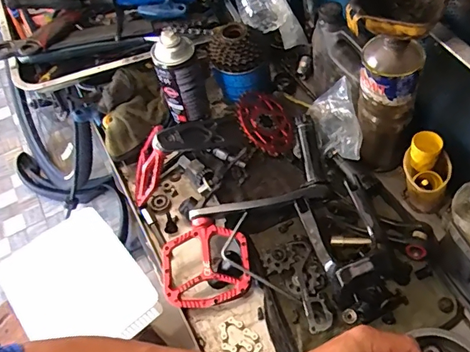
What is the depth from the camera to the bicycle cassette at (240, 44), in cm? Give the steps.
Edge pixels: (207, 47), (266, 47)
Actual size across the line of sight: about 9.6 cm
Size in pixels = 266 - 207 = 59 px
Focal length: about 440 px
Distance from the camera = focal length * actual size / size in pixels = 440 * 9.6 / 59 = 71.6 cm
